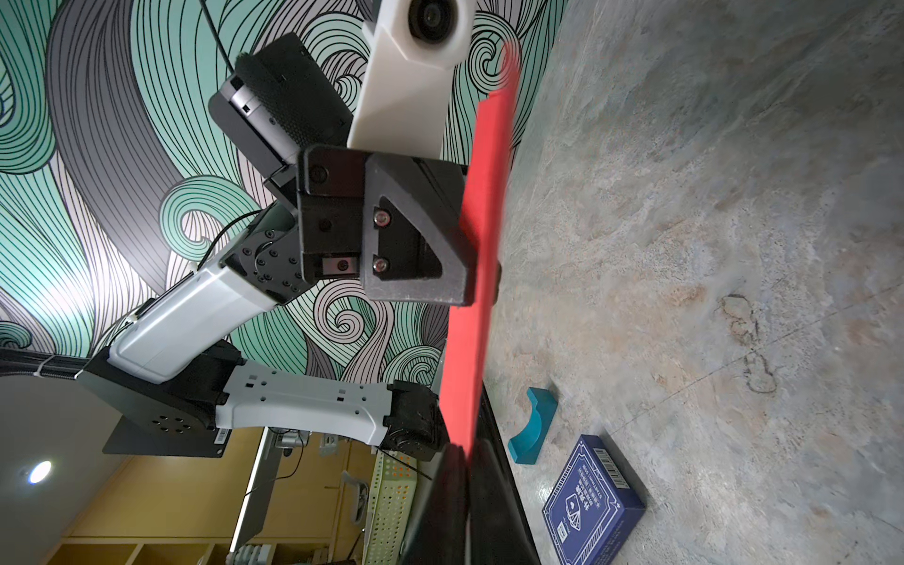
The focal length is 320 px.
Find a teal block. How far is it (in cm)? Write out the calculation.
Position in the image: (525, 444)
Opposite edges: (518, 462), (546, 389)
Span in the image = sqrt((546 - 518)^2 + (462 - 389)^2) = 78 px
Physical span: about 8.1 cm
Depth = focal length * physical span / span in the image = 320 * 8.1 / 78 = 33.2 cm
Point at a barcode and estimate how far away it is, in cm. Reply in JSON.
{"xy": [604, 457], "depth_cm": 24.9}
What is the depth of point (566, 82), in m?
0.459
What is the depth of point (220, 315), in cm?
27.9
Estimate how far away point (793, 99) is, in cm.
18.2
